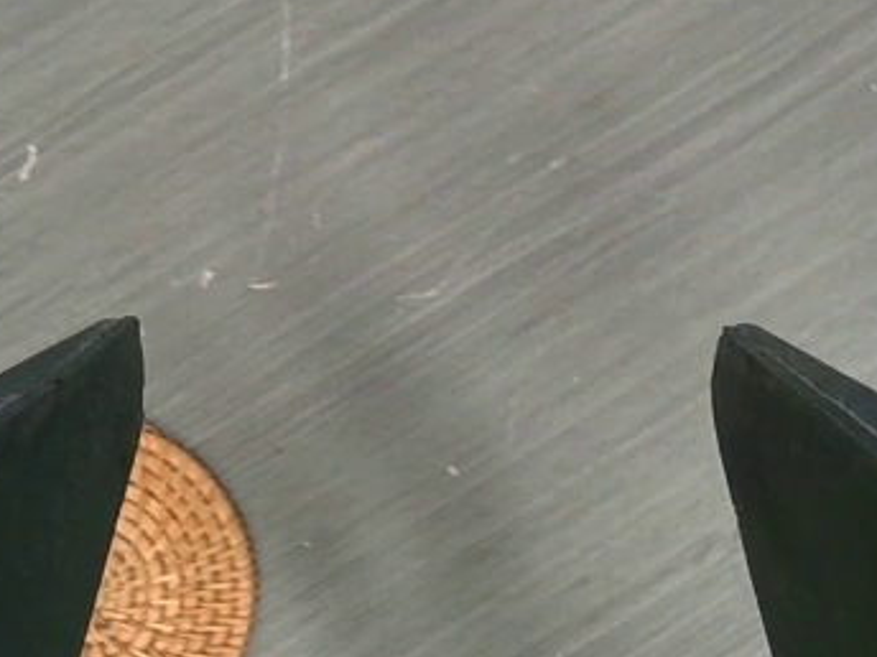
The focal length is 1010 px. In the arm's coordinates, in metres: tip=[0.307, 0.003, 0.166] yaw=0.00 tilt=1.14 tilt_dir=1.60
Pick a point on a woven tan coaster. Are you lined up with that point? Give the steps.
Woven tan coaster: pixel (172, 627)
Spot straight below the gripper: (468, 422)
Gap right in the image: about -0.085 m
Gap up in the image: about -0.058 m
Image right, in the arm's axes = (cos(yaw), sin(yaw)) = (cos(0.00), sin(0.00)) = (1.000, 0.000)
Image up, in the arm's axes = (-sin(yaw), cos(yaw)) = (0.000, 1.000)
Move = gap right * image right + gap up * image up = -0.085 * (1.000, 0.000) + (-0.058) * (0.000, 1.000) = (-0.085, -0.058) m
Target = tip + move = (0.307, 0.003) + (-0.085, -0.058) = (0.222, -0.055) m
Distance to move = sqrt((-0.085)^2 + (-0.058)^2) = 0.103 m
Lined up (within 0.02 m)? 0.103 >= 0.02, so no
